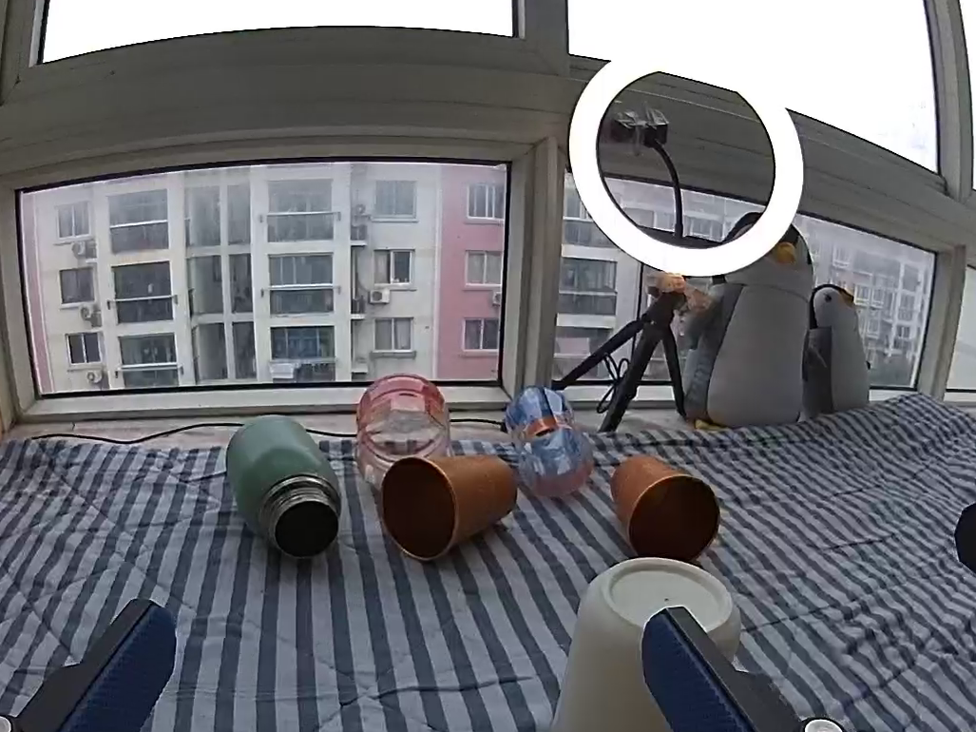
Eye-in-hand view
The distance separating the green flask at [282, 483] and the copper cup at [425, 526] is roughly 11 centimetres.
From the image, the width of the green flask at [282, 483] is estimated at 7 centimetres.
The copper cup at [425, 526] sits 43 centimetres from the camera.
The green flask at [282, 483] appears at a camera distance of 39 centimetres.
